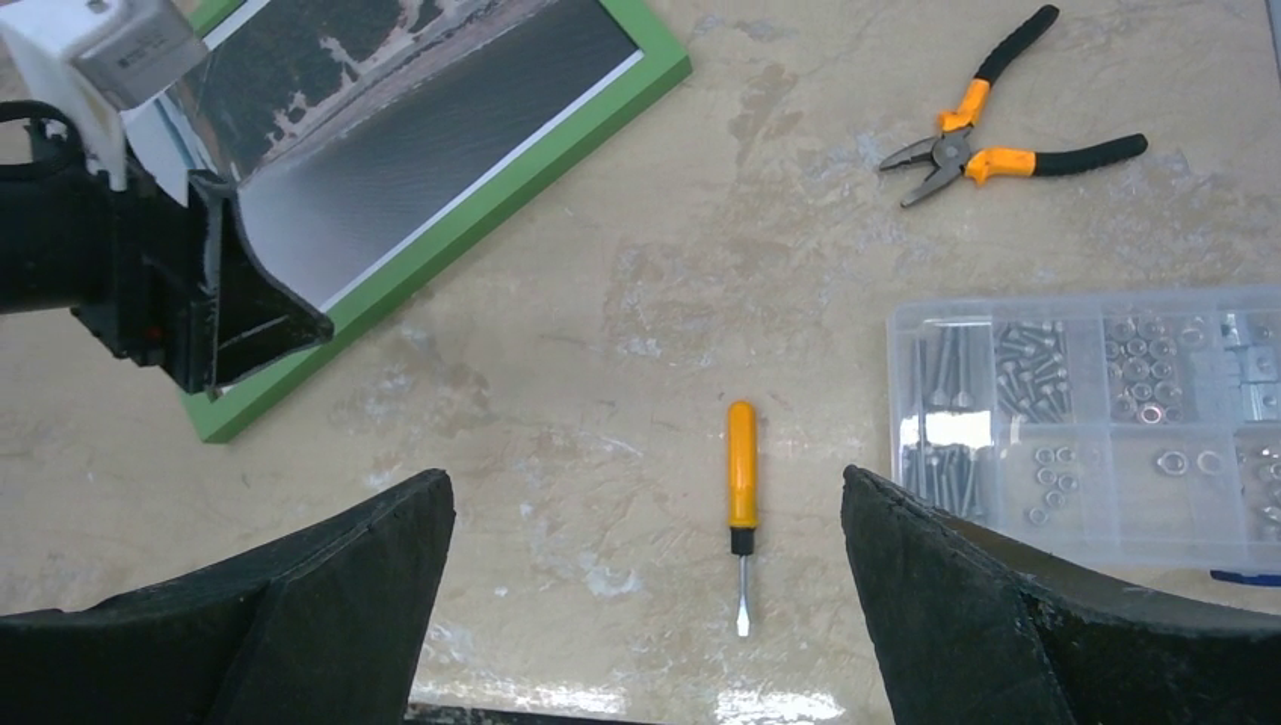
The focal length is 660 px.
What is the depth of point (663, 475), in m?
0.41
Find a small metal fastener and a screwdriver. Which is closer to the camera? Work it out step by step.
Small metal fastener: at (1171, 461), depth ≈ 33.9 cm
Screwdriver: at (740, 411), depth ≈ 38.8 cm
Compare the depths: 33.9 < 38.8
Closer: small metal fastener
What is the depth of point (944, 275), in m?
0.39
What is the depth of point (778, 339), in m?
0.40
